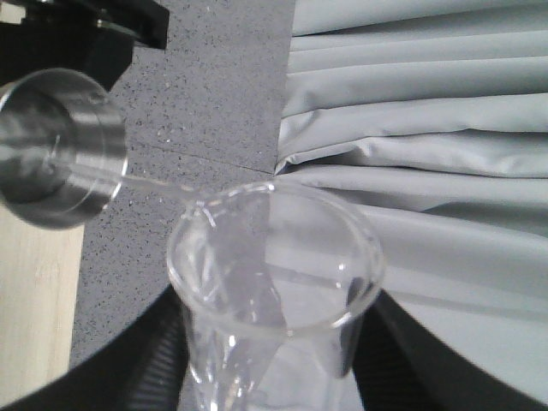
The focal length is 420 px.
Measure pixel (x=65, y=280) to the jigger at (x=56, y=145), straight line.
=> Approximately 20.4 centimeters.
Depth to the jigger at (x=56, y=145), please.
=> Approximately 13.0 centimeters.
closer to camera: pixel (x=5, y=14) or pixel (x=11, y=366)?
=> Pixel (x=5, y=14).
